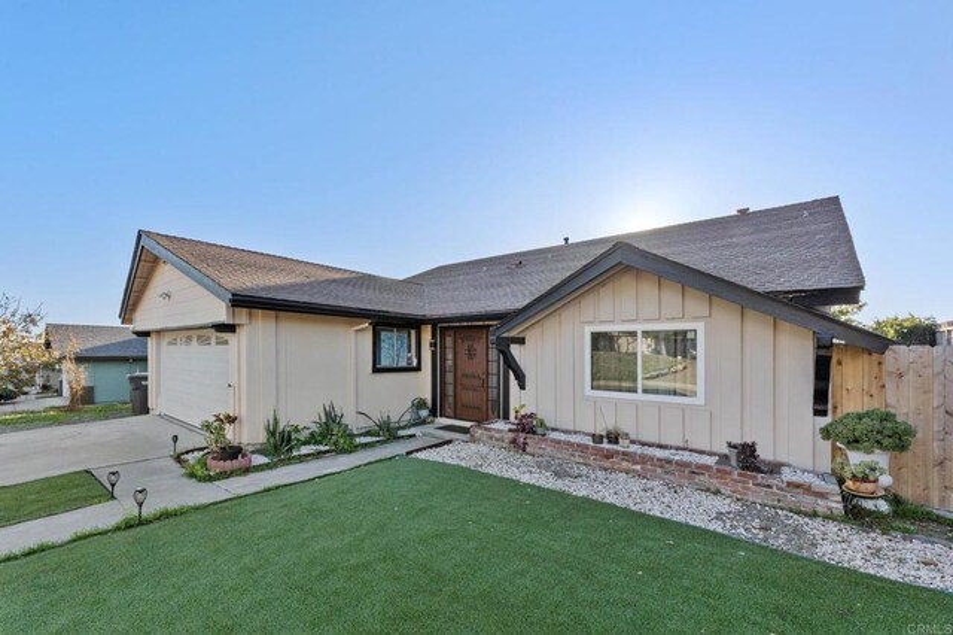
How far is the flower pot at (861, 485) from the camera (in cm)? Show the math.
Endpoints: (843, 485), (879, 489)
Actual size ≈ 40.4 cm
Size in pixels = √((879 − 843)² + (489 − 485)²) = 36 px
Focal length ≈ 400 px
Distance from the camera = focal length × actual size / size in pixels = 400 × 40.4 / 36 = 448.9 cm
